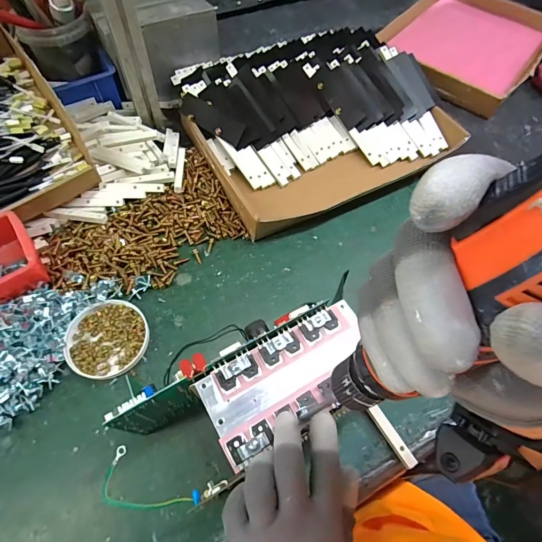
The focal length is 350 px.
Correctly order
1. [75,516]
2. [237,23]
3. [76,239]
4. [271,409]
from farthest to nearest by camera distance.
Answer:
[237,23]
[76,239]
[75,516]
[271,409]

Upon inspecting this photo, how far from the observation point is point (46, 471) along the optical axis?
387 millimetres

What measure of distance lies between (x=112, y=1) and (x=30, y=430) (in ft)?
1.763

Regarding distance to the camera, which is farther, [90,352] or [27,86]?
[27,86]

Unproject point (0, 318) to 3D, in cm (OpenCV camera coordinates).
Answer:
(-33.0, 5.8, 43.1)

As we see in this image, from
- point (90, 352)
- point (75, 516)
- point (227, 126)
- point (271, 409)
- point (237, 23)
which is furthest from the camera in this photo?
point (237, 23)

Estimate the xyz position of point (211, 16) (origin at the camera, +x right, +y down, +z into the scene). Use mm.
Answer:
(-101, -433, 601)

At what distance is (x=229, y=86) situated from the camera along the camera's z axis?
590mm

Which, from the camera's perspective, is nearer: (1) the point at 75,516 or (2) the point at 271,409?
(2) the point at 271,409

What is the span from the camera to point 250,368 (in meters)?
0.328

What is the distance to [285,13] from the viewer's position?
0.876 m

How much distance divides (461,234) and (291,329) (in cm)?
24.0

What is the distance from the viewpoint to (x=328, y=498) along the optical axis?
250 mm

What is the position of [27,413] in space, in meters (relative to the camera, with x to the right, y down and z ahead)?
(-0.281, 0.165, 0.408)

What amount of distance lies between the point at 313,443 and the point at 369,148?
0.503 metres

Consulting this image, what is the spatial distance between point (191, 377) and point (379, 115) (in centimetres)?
53.4

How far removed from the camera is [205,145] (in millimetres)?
566

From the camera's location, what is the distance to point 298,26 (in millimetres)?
841

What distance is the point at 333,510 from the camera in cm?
24.8

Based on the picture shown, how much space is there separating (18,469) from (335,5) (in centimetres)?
113.7

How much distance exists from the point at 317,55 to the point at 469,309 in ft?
2.195

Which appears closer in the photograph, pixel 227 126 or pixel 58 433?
pixel 58 433

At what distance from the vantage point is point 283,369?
0.330 m
